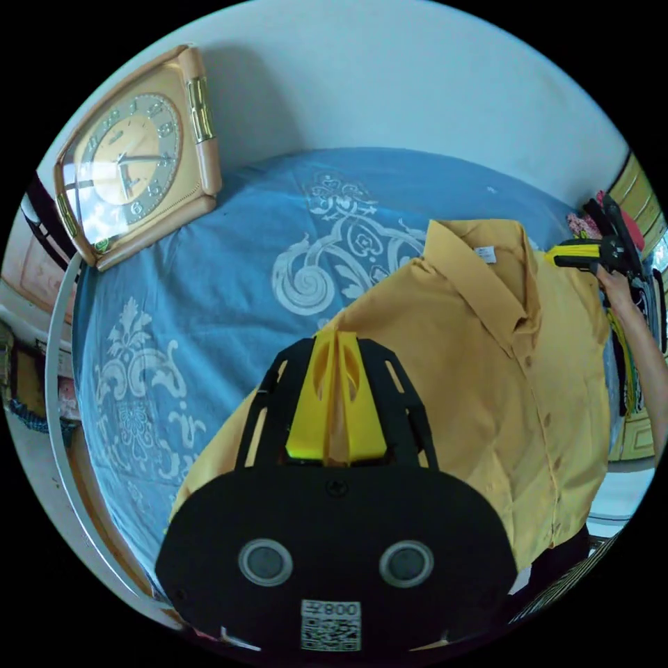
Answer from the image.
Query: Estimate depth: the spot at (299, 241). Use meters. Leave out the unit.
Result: 0.197
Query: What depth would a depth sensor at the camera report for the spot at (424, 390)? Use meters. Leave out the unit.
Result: 0.158
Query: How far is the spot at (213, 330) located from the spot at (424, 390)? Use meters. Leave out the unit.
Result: 0.205
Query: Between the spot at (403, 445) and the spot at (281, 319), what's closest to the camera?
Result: spot at (403, 445)
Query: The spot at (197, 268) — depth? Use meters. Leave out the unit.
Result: 0.189
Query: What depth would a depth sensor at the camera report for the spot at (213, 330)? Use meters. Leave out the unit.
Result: 0.172
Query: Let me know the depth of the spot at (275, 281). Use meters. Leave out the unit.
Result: 0.185
